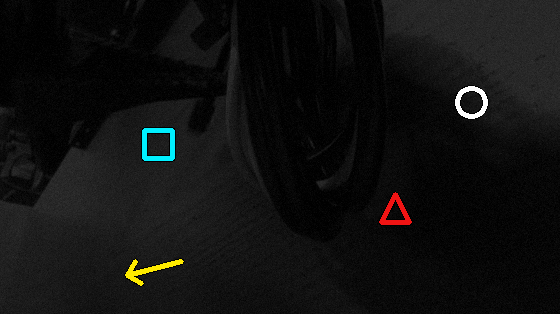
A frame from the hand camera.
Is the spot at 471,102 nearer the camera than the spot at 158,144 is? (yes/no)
Yes.
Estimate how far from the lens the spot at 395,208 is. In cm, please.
Approx. 12.1 cm.
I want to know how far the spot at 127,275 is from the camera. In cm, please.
Approx. 26.7 cm.
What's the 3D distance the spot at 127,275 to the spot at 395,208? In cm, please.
Approx. 21.1 cm.
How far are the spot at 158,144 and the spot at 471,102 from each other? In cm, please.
Approx. 23.4 cm.
